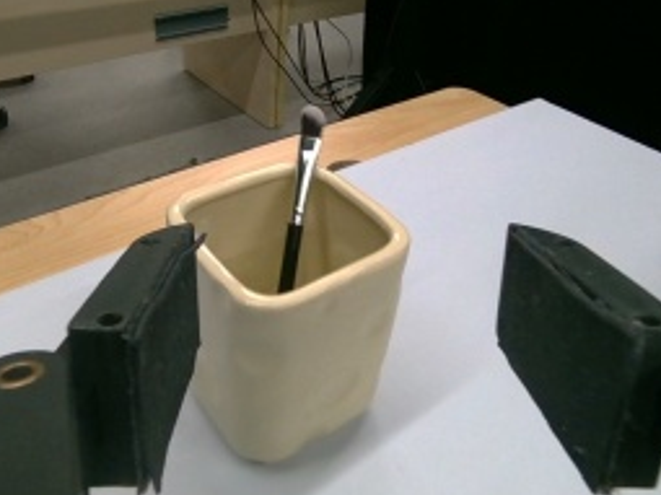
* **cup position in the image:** column 296, row 312
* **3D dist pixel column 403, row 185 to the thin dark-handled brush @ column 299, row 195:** 219 mm.
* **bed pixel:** Bed not visible.
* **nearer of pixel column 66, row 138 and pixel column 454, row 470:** Pixel column 454, row 470.
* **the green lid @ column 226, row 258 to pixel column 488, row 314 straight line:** Not in this picture.
